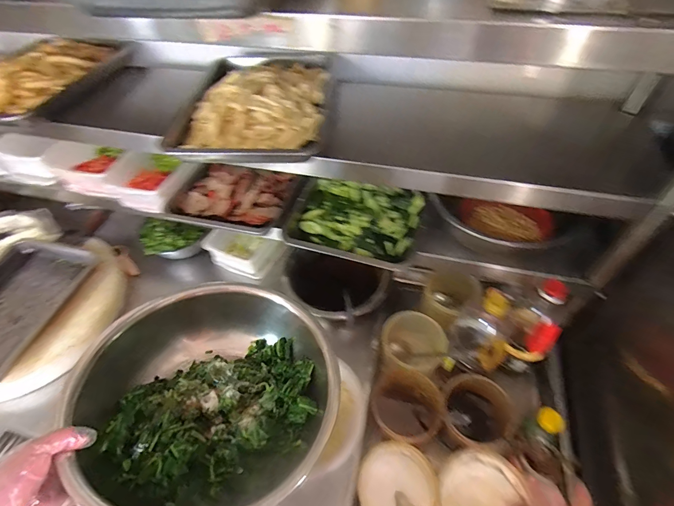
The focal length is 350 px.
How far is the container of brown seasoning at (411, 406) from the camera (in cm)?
68.7
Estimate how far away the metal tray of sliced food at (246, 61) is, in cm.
68.3
